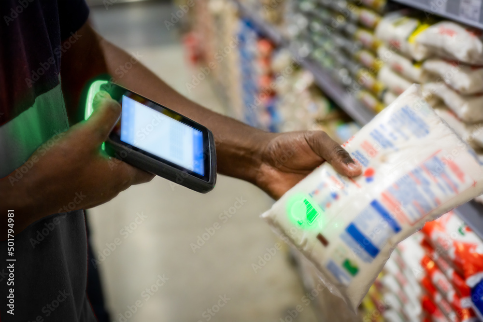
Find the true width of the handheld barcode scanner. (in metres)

approximately 0.066 metres

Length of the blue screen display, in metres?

approximately 0.095 metres

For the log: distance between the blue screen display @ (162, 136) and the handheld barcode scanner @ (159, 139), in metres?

approximately 0.008 metres

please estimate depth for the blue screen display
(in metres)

approximately 0.583 metres

